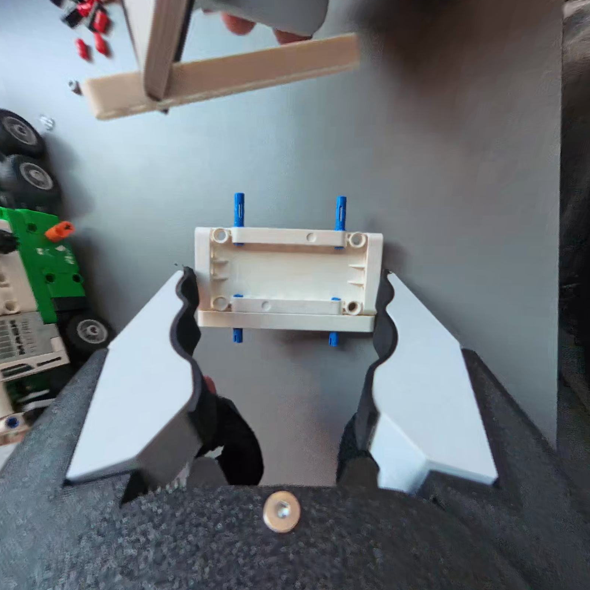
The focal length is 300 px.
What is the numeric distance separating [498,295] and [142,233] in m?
0.202

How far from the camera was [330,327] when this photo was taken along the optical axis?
0.139m

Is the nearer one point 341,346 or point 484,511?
point 484,511

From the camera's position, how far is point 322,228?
0.159 m

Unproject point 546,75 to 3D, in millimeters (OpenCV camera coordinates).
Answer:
(105, -91, 132)

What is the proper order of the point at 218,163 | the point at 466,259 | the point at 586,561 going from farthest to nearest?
the point at 218,163 > the point at 466,259 > the point at 586,561

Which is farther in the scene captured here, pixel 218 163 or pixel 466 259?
pixel 218 163

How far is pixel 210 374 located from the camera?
18.1 centimetres

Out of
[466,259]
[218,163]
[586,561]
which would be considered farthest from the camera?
[218,163]

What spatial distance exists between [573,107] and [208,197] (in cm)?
28.9

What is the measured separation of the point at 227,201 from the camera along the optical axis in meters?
0.174

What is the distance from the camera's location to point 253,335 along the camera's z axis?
0.567ft

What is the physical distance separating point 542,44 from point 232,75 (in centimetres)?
13.5

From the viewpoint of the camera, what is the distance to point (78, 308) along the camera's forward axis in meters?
0.182

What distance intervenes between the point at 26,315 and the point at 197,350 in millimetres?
90

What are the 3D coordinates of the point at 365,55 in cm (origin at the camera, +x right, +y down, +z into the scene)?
(3.3, -11.6, 15.1)

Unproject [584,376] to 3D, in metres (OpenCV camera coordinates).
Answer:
(0.229, 0.065, 0.243)

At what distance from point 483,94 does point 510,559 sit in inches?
6.56

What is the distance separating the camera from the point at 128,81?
3.14 inches

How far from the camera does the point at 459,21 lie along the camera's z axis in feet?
0.458

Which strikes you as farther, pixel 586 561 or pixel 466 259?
pixel 466 259

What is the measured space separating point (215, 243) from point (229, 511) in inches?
4.43

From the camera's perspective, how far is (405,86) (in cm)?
14.7
